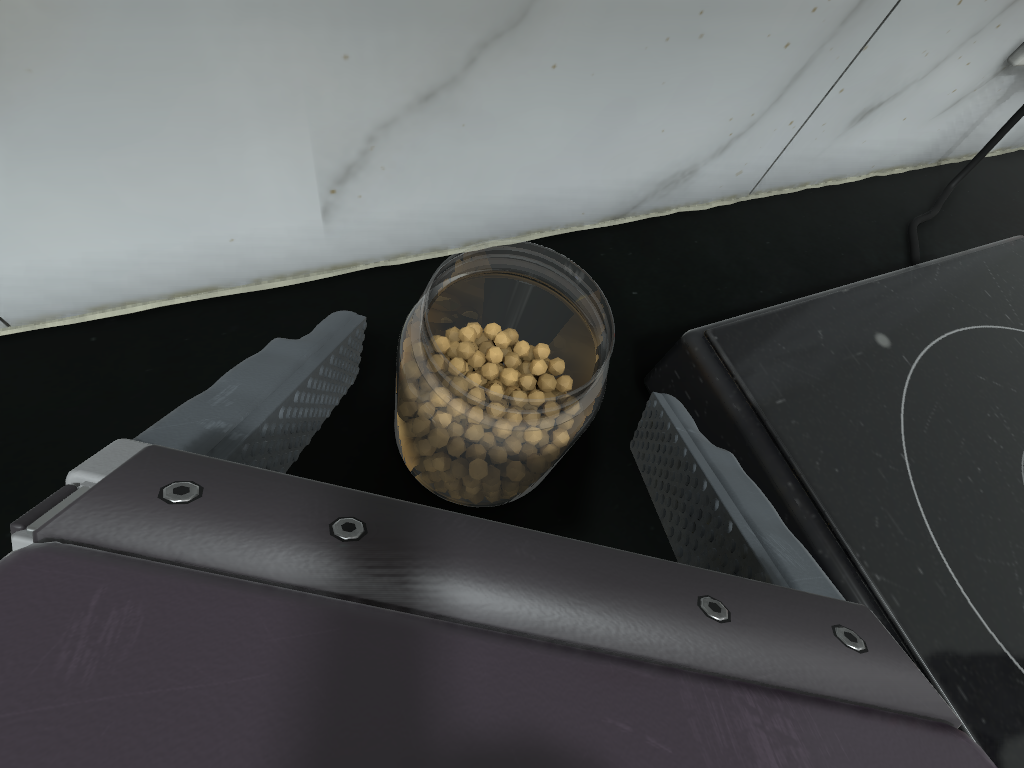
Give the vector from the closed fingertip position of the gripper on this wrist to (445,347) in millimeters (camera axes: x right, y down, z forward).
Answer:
(-26, -16, 39)

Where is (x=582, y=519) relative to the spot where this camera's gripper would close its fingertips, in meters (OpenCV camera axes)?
(0.036, 0.065, 0.063)

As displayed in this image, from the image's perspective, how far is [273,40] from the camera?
0.175 meters

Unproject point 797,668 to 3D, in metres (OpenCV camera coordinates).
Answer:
(0.036, 0.036, 0.065)

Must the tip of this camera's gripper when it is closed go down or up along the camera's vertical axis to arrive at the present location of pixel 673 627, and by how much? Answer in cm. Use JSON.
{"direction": "down", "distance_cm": 3.1}

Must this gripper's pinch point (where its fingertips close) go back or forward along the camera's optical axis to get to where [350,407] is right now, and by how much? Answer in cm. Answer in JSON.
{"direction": "forward", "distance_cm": 6.4}

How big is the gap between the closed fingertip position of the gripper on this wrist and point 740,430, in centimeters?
11.0

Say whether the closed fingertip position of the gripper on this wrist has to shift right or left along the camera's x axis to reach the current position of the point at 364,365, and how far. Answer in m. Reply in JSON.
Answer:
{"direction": "left", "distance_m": 0.072}

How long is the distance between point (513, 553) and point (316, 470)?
0.186 metres

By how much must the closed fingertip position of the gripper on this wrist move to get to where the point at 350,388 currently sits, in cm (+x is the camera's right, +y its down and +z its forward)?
(-7.7, 0.2, 6.9)

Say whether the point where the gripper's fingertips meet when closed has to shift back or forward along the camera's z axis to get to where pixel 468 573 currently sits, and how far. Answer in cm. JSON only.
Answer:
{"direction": "back", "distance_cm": 12.1}

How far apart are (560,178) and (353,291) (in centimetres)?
13.1

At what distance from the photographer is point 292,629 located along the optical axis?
5.1 cm

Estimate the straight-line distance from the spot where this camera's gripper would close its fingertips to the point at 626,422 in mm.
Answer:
115

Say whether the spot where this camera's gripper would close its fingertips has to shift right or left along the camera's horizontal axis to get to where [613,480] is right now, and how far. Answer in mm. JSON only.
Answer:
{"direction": "right", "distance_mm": 54}

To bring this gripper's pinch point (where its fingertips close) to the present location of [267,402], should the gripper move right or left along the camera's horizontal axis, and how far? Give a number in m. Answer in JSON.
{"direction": "left", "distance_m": 0.049}

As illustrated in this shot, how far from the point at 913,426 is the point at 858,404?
0.027 metres

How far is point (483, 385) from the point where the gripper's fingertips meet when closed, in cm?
5.6

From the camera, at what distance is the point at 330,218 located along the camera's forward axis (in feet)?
0.823

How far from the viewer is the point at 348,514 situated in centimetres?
6.9
